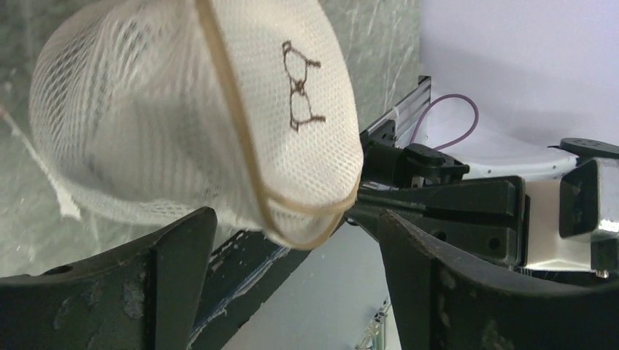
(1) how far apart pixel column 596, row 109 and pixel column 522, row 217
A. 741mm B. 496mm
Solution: B
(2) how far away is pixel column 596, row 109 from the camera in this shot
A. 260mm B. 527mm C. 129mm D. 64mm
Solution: B
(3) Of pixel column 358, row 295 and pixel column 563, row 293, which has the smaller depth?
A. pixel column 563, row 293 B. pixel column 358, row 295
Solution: A
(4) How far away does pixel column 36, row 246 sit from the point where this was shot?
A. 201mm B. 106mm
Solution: A
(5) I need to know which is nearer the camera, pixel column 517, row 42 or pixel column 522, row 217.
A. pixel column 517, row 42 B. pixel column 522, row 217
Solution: B
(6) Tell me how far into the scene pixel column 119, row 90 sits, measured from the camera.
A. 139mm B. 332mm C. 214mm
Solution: A
